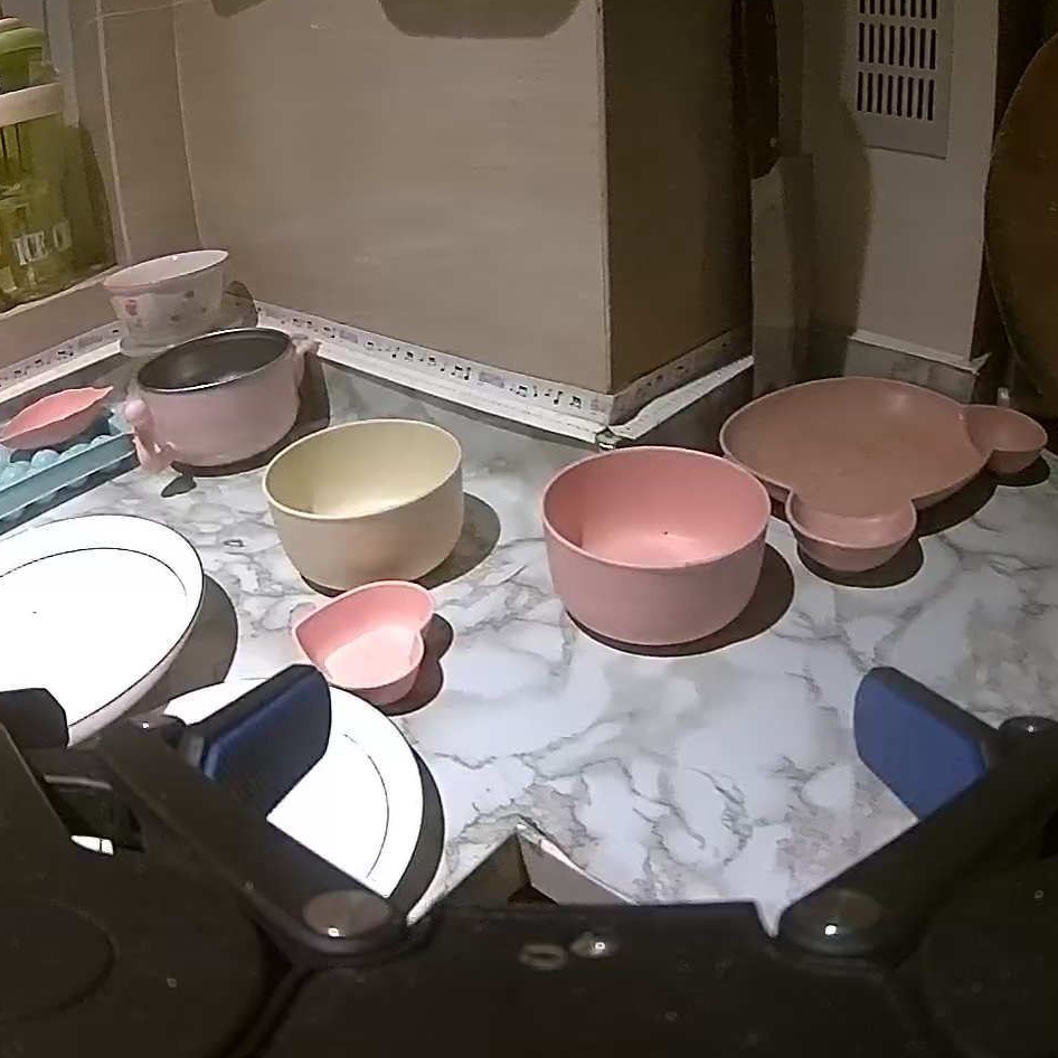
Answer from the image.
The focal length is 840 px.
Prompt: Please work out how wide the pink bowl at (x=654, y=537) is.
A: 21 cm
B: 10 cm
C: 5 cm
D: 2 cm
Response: B: 10 cm

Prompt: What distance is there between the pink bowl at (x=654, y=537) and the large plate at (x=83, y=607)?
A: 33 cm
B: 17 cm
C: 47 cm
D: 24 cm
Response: A: 33 cm

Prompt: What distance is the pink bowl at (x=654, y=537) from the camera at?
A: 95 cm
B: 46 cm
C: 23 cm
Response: B: 46 cm

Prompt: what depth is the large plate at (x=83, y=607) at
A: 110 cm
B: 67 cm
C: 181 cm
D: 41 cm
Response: D: 41 cm

